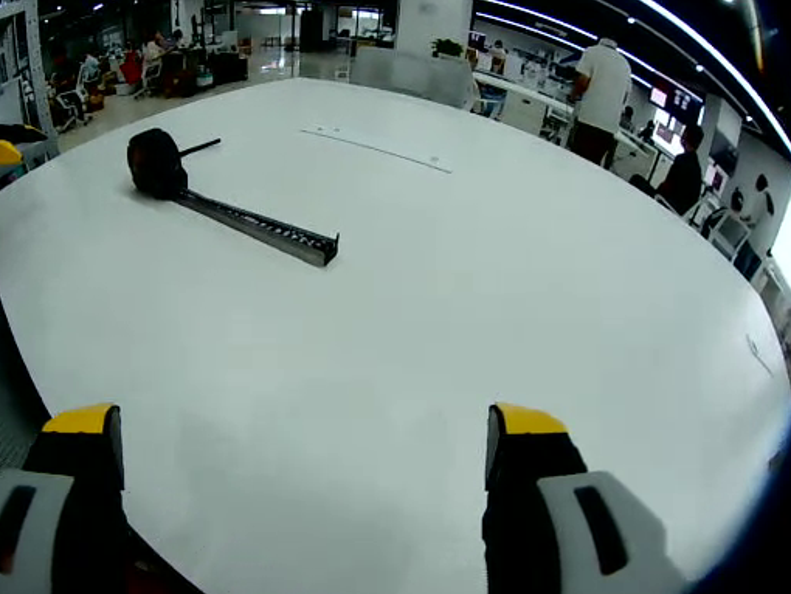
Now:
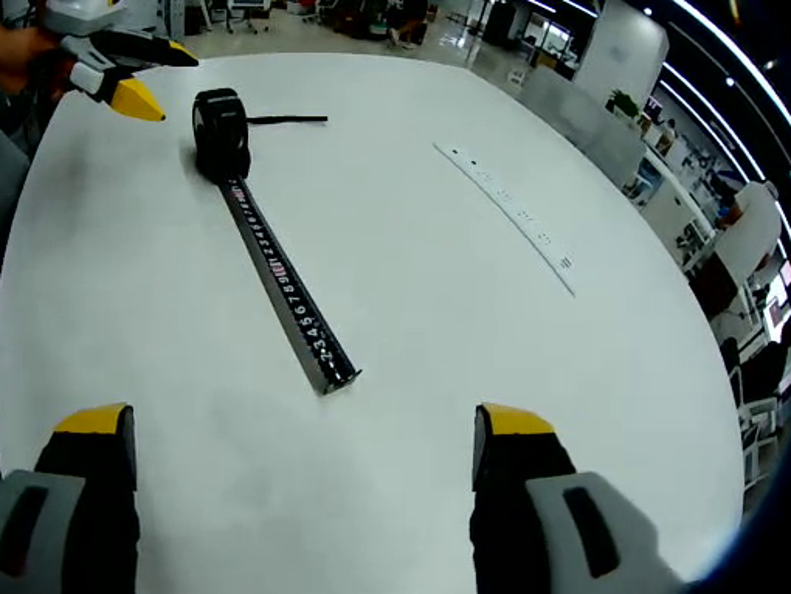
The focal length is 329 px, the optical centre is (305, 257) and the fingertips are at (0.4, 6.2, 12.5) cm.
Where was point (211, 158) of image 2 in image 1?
[157, 183]
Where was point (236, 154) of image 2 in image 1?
[175, 174]
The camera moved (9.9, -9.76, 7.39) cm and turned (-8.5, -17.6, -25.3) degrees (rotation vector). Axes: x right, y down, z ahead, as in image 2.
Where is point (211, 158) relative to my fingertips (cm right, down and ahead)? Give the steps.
Same point in image 1: (157, 183)
Lens distortion: small
Without the rotation = (157, 183) rotated by (8.5, 17.6, 25.3) degrees = (314, 103)
Shift in x = 314 − 211 = 103 px
Pixels from centre = 314 − 305 = 9 px
Depth = (focal length × move right − pixels from centre × move ahead) / shift = (329 × 9.9 − 9 × 7.39) / 103 = (3257.1 − 66.51) / 103 = 3190.59 / 103 = 31.0 cm
Right of the camera ≈ -9.4 cm
Down from the camera ≈ -9.9 cm
Offset = (right, down, depth) − fingertips = (-9.4, -9.9, 31.0) − (0.4, 6.2, 12.5) = (-9.8, -16.1, 18.5) cm
Would the fingertips close on that exact spot? no
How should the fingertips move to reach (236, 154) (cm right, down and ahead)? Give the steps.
Same point in image 1: (175, 174)
Lens distortion: small
Without the rotation = (175, 174) rotated by (8.5, 17.6, 25.3) degrees = (333, 100)
Shift in x = 333 − 236 = 97 px
Pixels from centre = 333 − 305 = 28 px
Depth = (focal length × move right − pixels from centre × move ahead) / shift = (329 × 9.9 − 28 × 7.39) / 97 = (3257.1 − 206.92) / 97 = 3050.18 / 97 = 31.4 cm
Right of the camera ≈ -6.9 cm
Down from the camera ≈ -10.3 cm
Offset = (right, down, depth) − fingertips = (-6.9, -10.3, 31.4) − (0.4, 6.2, 12.5) = (-7.3, -16.5, 18.9) cm
Would the fingertips close on that exact spot? no
